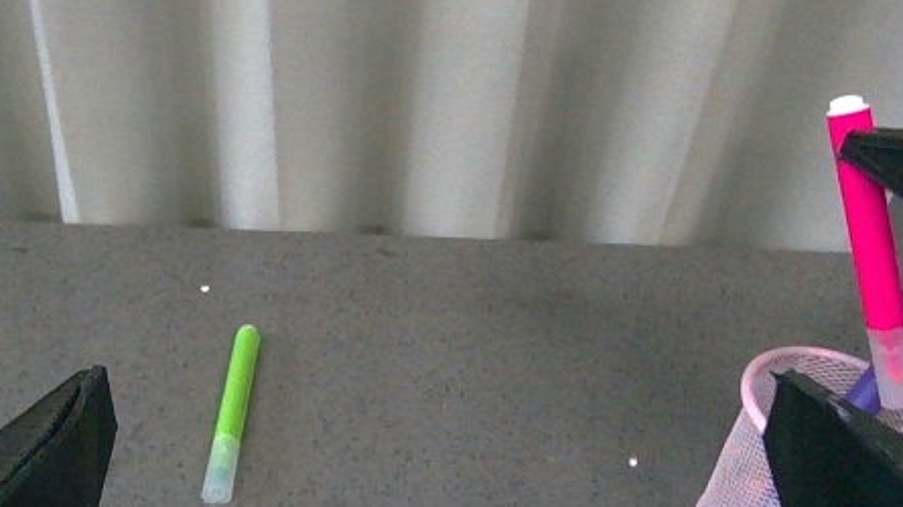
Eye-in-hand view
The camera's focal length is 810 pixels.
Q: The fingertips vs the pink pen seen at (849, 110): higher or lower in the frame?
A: Lower
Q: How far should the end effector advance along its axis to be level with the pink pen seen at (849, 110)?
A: 14.2 cm
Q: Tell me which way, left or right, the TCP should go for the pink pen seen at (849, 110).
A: Right
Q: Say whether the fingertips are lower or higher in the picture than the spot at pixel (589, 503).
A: Higher
